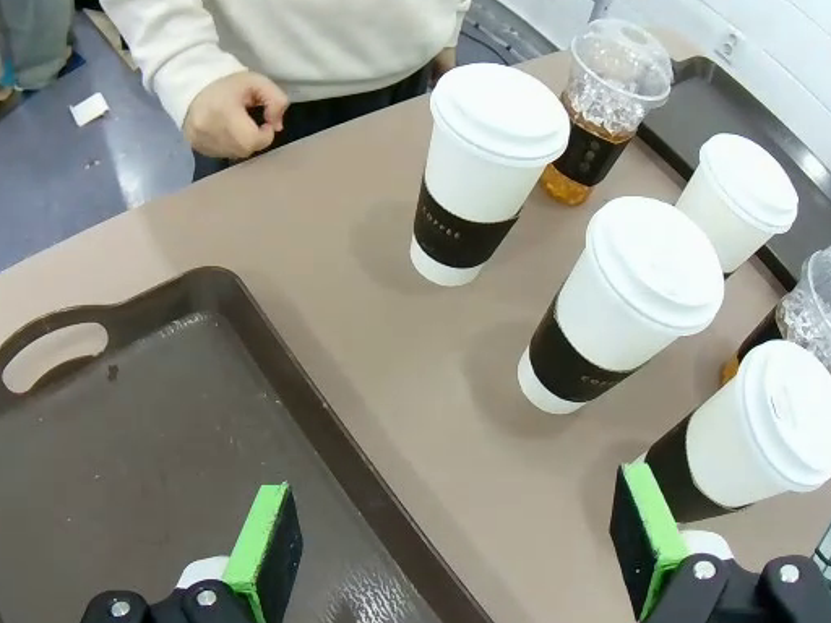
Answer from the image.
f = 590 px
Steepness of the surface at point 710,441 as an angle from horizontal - 83 deg
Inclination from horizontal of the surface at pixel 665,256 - 3 deg
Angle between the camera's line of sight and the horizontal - 57 deg
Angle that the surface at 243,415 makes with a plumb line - 89 deg
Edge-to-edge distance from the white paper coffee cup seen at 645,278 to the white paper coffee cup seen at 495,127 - 4.6 centimetres
